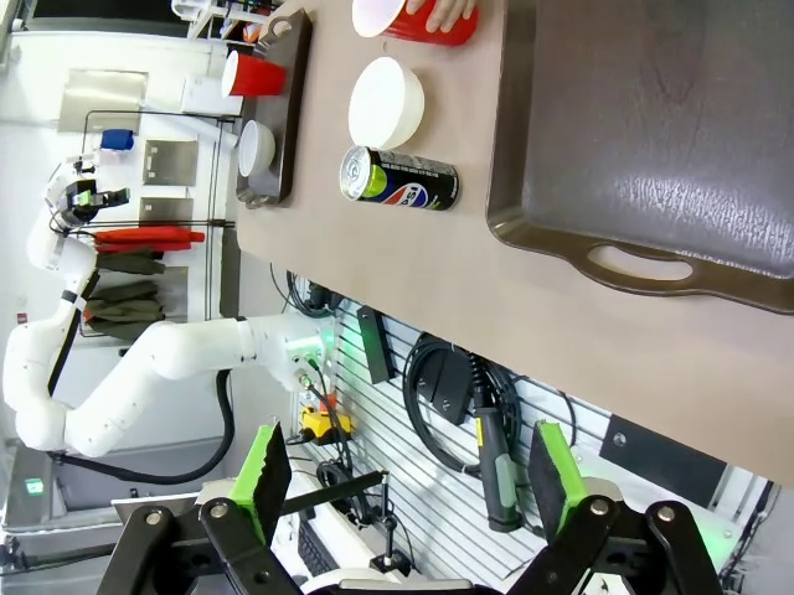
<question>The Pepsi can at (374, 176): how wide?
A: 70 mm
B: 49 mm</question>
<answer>B</answer>
